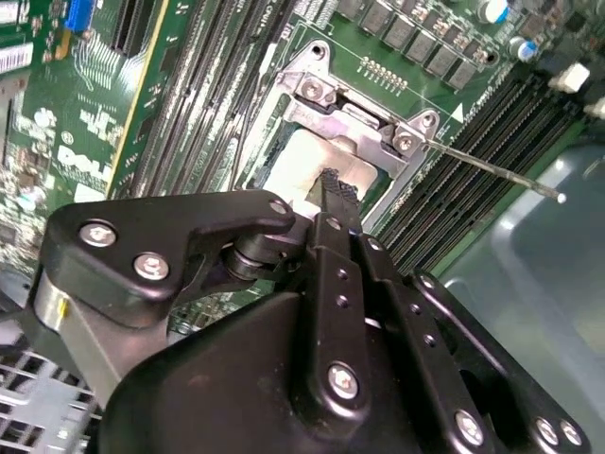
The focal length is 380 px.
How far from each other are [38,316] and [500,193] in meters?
0.18

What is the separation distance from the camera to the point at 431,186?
17.9cm

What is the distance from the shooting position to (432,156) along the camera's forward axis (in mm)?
171

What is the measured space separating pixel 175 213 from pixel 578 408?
0.14 meters

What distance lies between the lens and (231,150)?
17.1 centimetres

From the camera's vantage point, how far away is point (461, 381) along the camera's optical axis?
7.6 cm

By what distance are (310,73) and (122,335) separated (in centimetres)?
12.2

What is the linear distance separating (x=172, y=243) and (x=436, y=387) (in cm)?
5.9

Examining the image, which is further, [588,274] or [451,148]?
[451,148]

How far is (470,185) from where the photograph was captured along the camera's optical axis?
0.18 meters

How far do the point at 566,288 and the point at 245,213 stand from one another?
13.0 cm

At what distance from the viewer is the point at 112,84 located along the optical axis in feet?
0.52

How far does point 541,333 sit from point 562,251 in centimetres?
3.6

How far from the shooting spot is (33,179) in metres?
0.18

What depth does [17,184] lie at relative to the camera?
0.607ft

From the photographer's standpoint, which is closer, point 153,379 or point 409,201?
point 153,379

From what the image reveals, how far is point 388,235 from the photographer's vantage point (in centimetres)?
19.5

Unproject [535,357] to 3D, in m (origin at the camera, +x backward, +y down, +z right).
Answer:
(-0.143, 0.051, 0.091)

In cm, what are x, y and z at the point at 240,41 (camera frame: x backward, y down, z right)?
(-14.6, -7.2, -2.4)

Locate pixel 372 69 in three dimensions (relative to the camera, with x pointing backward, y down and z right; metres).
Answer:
(-0.152, -0.063, 0.029)

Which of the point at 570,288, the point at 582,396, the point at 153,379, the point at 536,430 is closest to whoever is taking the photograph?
the point at 153,379

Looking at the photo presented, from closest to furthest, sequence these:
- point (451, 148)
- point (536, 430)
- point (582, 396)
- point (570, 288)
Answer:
point (536, 430) → point (582, 396) → point (570, 288) → point (451, 148)
